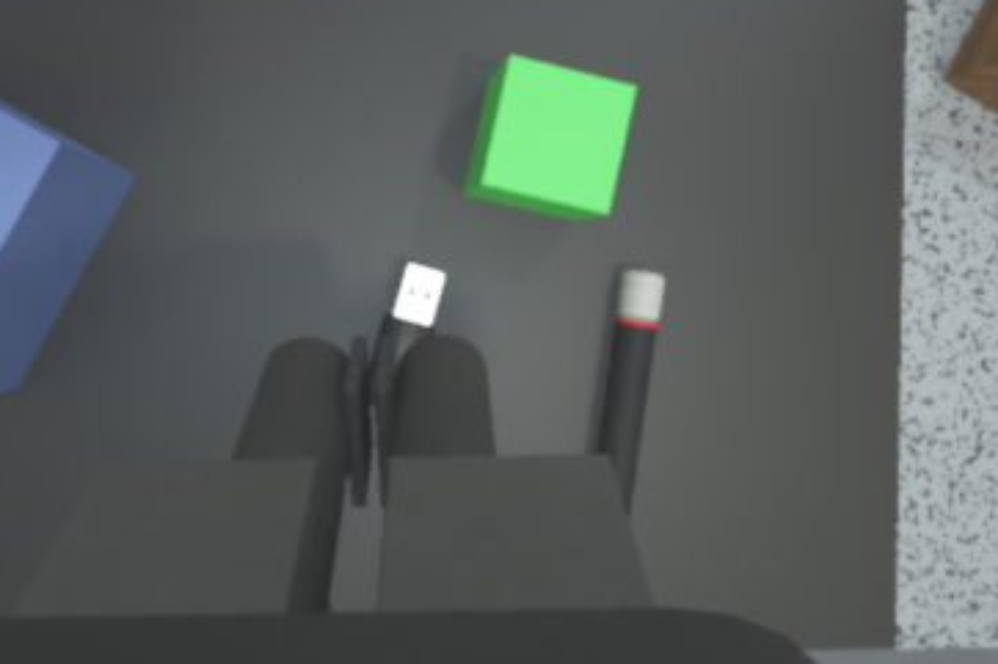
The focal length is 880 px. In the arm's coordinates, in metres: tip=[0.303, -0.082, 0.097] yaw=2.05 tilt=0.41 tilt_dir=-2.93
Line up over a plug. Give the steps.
Plug: at (409, 315)
Where the gripper would land: (364, 343)
Error right in the picture ≈ 0.009 m
Error up in the picture ≈ 0.007 m
Picture right, in the arm's axes = (cos(yaw), sin(yaw)) = (cos(2.05), sin(2.05)) = (-0.461, 0.887)
Picture up, in the arm's axes = (-sin(yaw), cos(yaw)) = (-0.887, -0.461)
Move = error right × picture right + error up × picture up = 0.009 × (-0.461, 0.887) + 0.007 × (-0.887, -0.461) = (-0.010, 0.005) m
Target = tip + move = (0.303, -0.082) + (-0.010, 0.005) = (0.293, -0.077) m
Distance to move = √((-0.010)² + 0.005²) = 0.011 m
Already lined up (within 0.02 m)? 0.011 < 0.02, so yes
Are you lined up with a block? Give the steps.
Block: at (550, 139)
Where the gripper would land: (364, 343)
Error right in the picture ≈ 0.037 m
Error up in the picture ≈ 0.043 m
Picture right, in the arm's axes = (cos(yaw), sin(yaw)) = (cos(2.05), sin(2.05)) = (-0.461, 0.887)
Picture up, in the arm's axes = (-sin(yaw), cos(yaw)) = (-0.887, -0.461)
Move = error right × picture right + error up × picture up = 0.037 × (-0.461, 0.887) + 0.043 × (-0.887, -0.461) = (-0.055, 0.013) m
Target = tip + move = (0.303, -0.082) + (-0.055, 0.013) = (0.248, -0.069) m
Distance to move = √((-0.055)² + 0.013²) = 0.057 m
Lined up (within 0.02 m)? 0.057 ≥ 0.02, so no
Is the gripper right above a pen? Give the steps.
Pen: at (629, 376)
Where the gripper would land: (364, 343)
Error right in the picture ≈ 0.058 m
Error up in the picture ≈ -0.008 m
Picture right, in the arm's axes = (cos(yaw), sin(yaw)) = (cos(2.05), sin(2.05)) = (-0.461, 0.887)
Picture up, in the arm's axes = (-sin(yaw), cos(yaw)) = (-0.887, -0.461)
Move = error right × picture right + error up × picture up = 0.058 × (-0.461, 0.887) + (-0.008) × (-0.887, -0.461) = (-0.020, 0.055) m
Target = tip + move = (0.303, -0.082) + (-0.020, 0.055) = (0.283, -0.027) m
Distance to move = √((-0.020)² + 0.055²) = 0.059 m
Lined up (within 0.02 m)? 0.059 ≥ 0.02, so no
